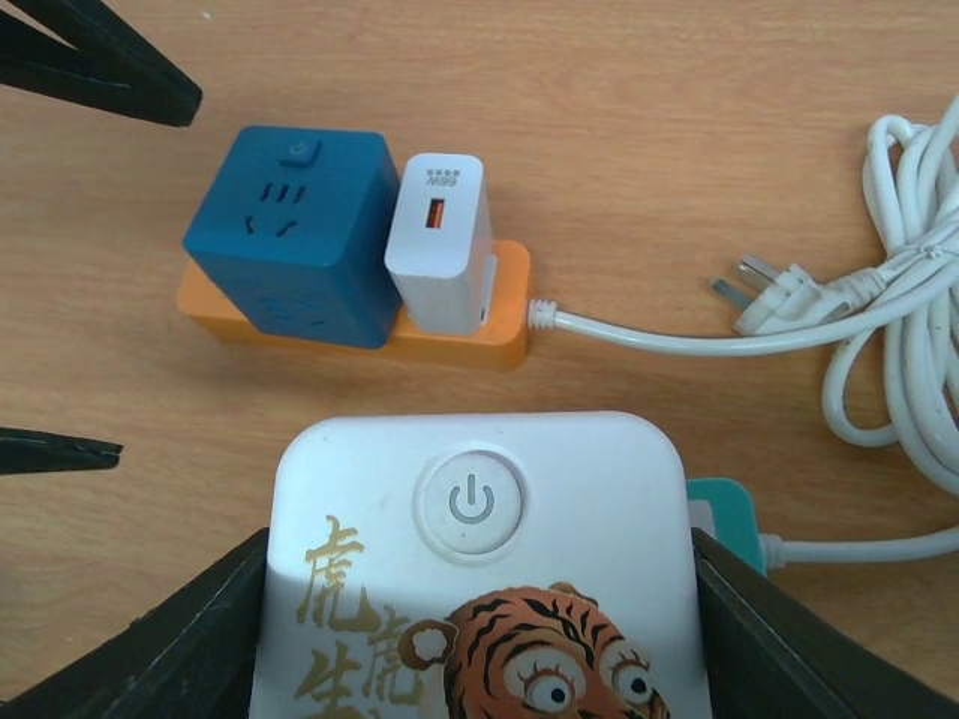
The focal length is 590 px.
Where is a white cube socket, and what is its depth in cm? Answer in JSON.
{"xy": [441, 232], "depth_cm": 20.0}
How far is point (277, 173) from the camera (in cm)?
20.7
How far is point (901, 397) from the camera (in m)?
0.220
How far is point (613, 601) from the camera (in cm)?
7.5
